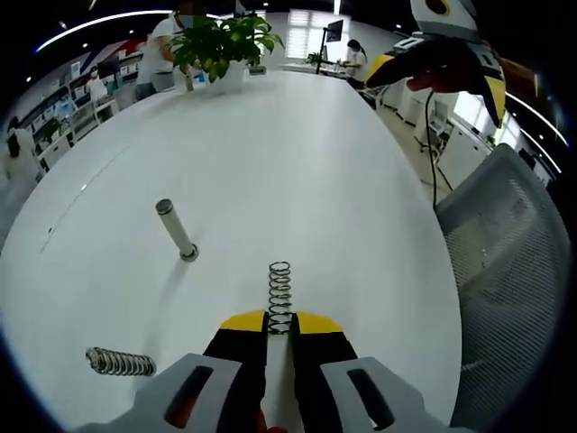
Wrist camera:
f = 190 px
**Question:** What's the depth to point [434, 146]? I need it in millimeters. Format: JSON
**Answer:** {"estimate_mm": 2218}

**Question:** What is the distance between the camera and point [215, 268]? I need it in millimeters. Format: JSON
**Answer:** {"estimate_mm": 139}

**Question:** I need to know if point [238, 153] is closer than 150mm to the camera. Format: JSON
**Answer:** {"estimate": false}

**Question:** Could you check if the spring at pixel [280, 291] is closer to the camera than 210mm? Format: JSON
**Answer:** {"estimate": true}

**Question:** Let me know the depth of point [420, 177]. I need it in millimeters. Format: JSON
**Answer:** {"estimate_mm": 1740}

